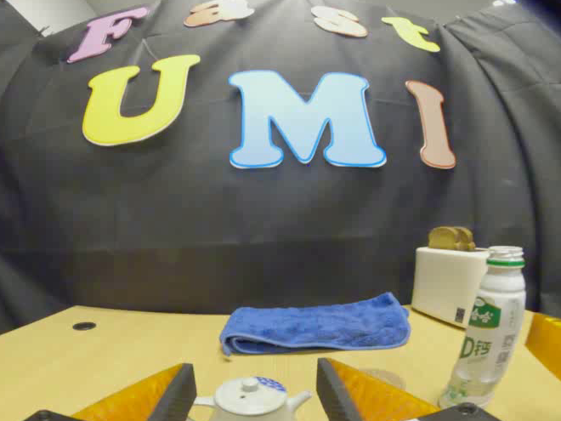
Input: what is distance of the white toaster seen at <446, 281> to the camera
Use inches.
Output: 17.9
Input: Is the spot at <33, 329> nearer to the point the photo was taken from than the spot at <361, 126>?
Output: yes
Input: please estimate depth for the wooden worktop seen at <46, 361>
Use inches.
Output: 9.6
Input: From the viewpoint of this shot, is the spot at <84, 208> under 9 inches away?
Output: no
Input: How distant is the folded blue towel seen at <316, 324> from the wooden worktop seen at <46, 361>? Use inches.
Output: 19.5
